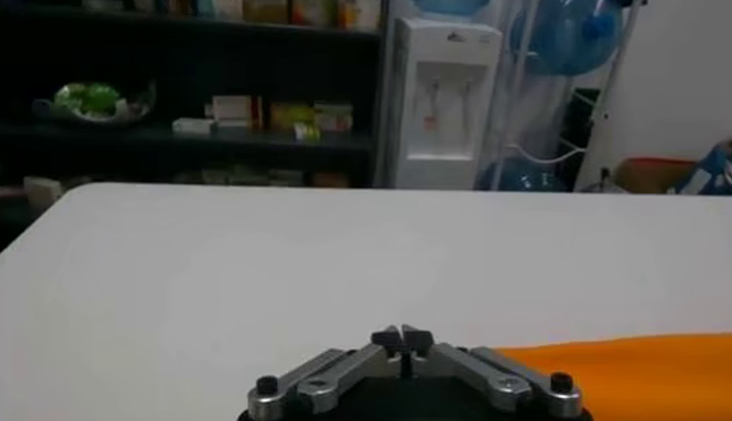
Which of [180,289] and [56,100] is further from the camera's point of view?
[56,100]

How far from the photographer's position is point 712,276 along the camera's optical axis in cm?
42.0

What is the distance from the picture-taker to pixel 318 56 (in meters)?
1.728

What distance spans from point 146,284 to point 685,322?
448mm

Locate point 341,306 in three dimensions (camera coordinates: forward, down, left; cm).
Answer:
(35.4, 7.7, 1.9)

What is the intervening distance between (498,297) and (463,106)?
1226 mm

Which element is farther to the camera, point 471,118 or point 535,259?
point 471,118

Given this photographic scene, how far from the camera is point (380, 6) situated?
4.730ft

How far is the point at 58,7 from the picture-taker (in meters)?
1.409

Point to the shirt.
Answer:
(671, 395)

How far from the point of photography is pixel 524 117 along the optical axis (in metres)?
1.914

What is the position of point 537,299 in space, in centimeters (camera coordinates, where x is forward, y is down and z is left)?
(37.4, 7.7, -14.8)

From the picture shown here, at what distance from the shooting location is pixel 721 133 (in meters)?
1.994

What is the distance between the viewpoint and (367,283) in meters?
0.382

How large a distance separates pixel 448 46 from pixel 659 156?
4.308ft

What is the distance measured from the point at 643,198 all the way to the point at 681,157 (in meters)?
1.862

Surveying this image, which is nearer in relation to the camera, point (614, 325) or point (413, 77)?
point (614, 325)

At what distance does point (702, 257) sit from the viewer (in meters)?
0.449
